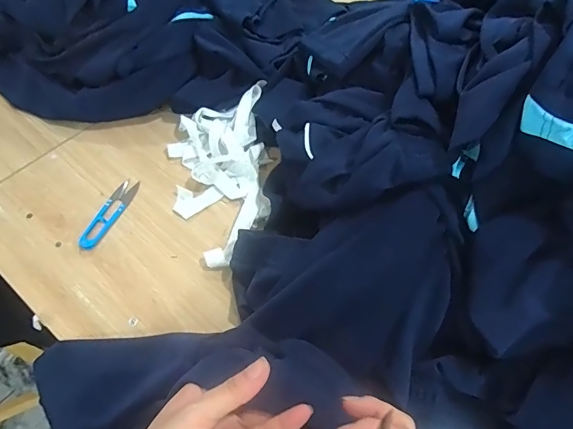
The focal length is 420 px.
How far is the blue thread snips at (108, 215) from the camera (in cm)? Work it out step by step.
Endpoints: (137, 181), (82, 250)
Real size ~ 12.4 cm
Size in pixels = sqrt((137 - 82)**2 + (250 - 181)**2) = 88 px
Distance from the camera = focal length * real size / size in pixels = 420 * 12.4 / 88 = 59.2 cm
